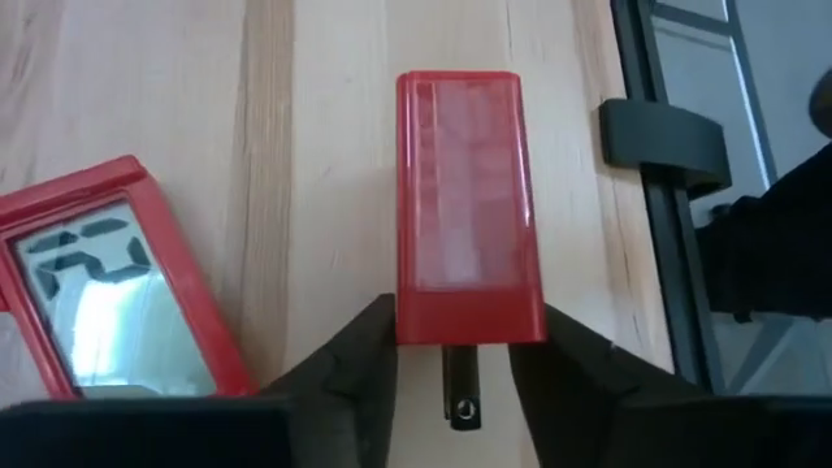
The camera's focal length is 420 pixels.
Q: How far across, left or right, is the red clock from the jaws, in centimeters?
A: Left by 7.6 centimeters.
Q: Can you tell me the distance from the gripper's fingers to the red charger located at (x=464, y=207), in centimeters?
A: 3.8 centimeters.
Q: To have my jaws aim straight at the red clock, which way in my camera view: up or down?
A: Up.
